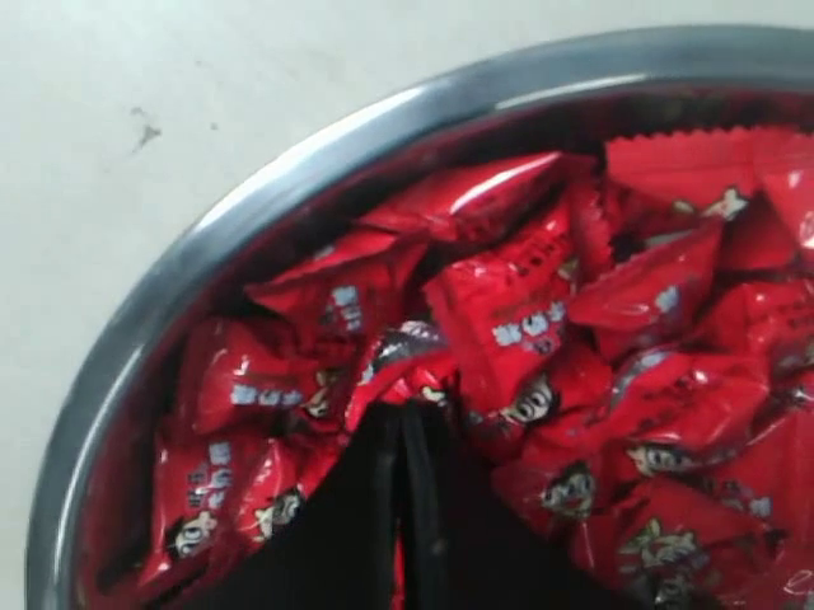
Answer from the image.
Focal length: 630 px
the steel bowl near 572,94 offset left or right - 0.025 m right.
